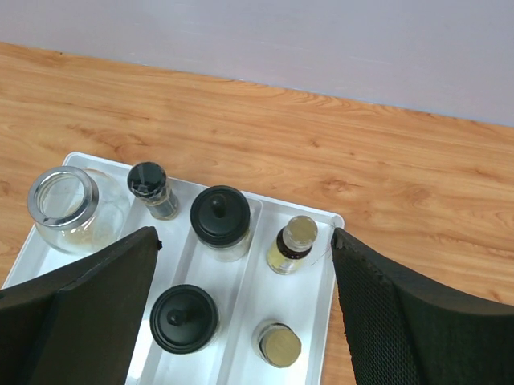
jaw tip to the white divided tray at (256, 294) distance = 303 millimetres
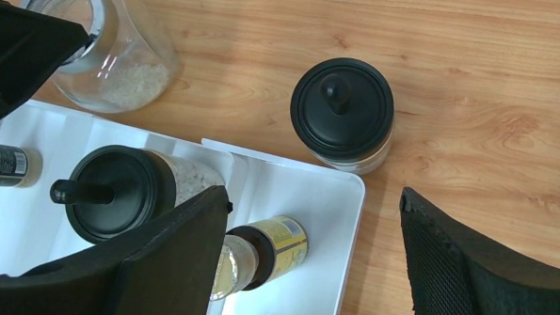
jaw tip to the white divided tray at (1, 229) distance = 377 millimetres
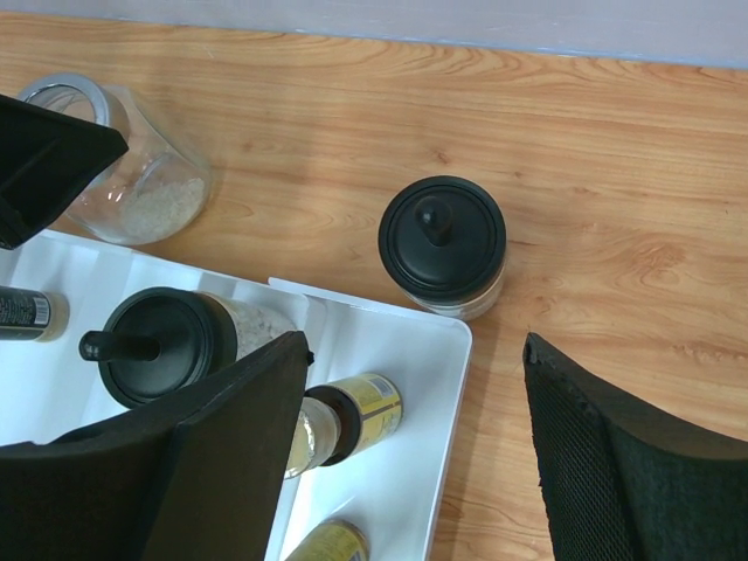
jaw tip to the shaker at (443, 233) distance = 82 millimetres
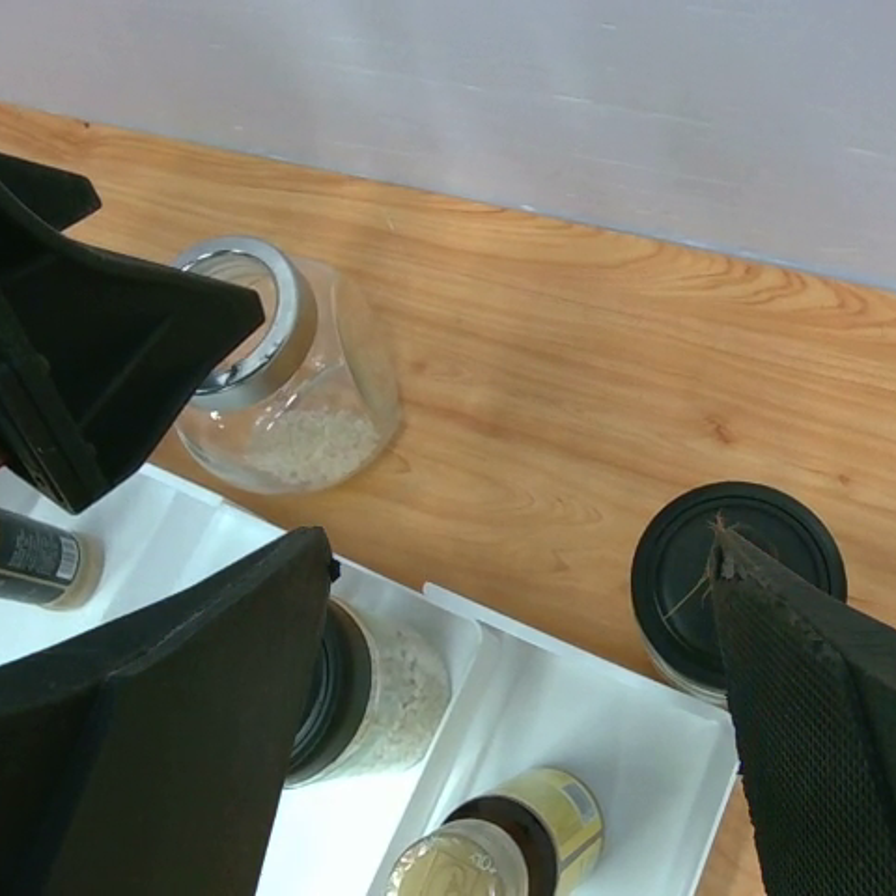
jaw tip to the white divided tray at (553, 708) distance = 204 millimetres
